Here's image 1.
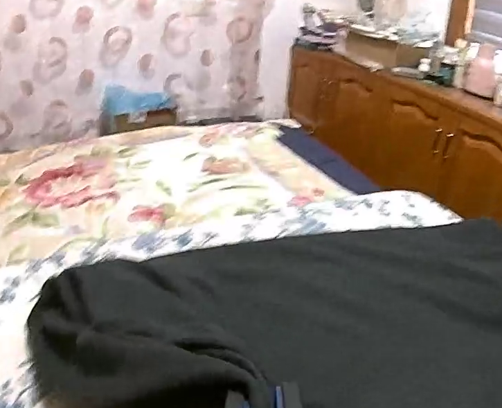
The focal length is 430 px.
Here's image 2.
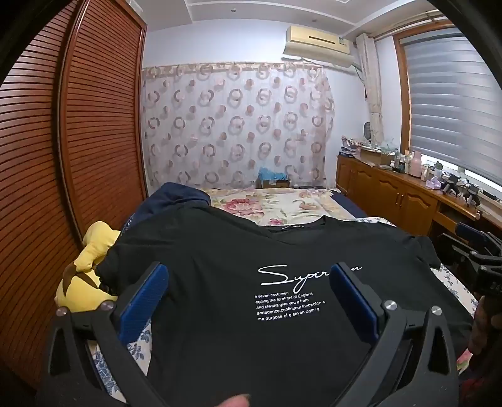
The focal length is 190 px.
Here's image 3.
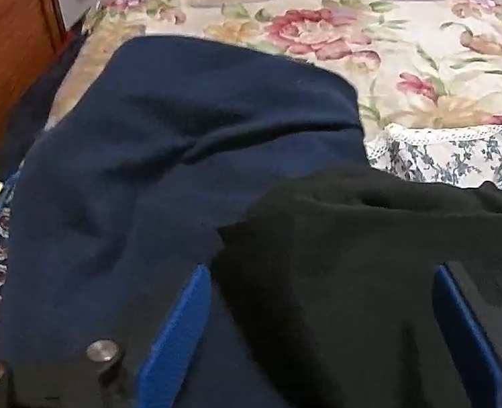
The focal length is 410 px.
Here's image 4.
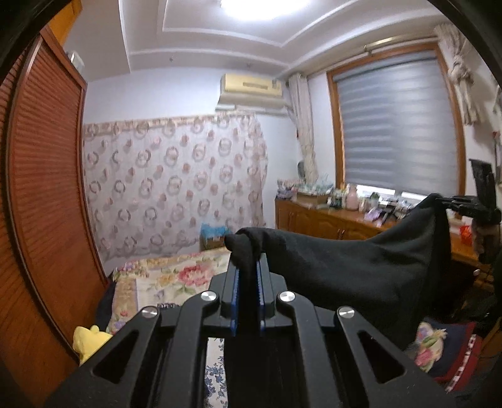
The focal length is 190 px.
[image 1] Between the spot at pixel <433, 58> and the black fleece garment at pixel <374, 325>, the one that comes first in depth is the black fleece garment at pixel <374, 325>.
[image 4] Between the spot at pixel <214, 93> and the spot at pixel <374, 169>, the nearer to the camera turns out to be the spot at pixel <374, 169>.
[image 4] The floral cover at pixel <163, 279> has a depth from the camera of 1.2 m.
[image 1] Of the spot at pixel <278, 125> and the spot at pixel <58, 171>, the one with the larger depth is the spot at pixel <278, 125>.
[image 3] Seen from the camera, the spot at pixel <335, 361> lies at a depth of 0.1 m.
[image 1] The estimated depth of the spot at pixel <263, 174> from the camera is 1.2 m.
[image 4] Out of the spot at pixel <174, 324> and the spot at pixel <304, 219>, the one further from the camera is the spot at pixel <304, 219>.
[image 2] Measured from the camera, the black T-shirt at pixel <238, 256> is 0.3 m away.
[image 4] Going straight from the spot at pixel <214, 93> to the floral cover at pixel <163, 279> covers 2.1 m.
